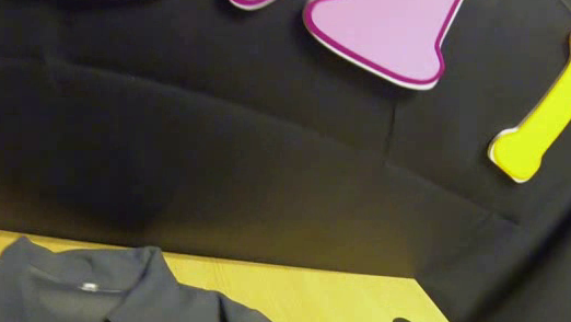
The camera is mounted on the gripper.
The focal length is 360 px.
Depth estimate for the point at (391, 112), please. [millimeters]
I'd estimate 331mm.
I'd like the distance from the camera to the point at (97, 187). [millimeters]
Estimated at 292mm.
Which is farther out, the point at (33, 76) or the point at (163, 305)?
The point at (163, 305), I'd say.
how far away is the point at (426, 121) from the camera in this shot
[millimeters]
350mm from the camera.
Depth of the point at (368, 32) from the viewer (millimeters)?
269mm, roughly.
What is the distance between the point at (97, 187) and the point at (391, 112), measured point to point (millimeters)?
Around 288mm.
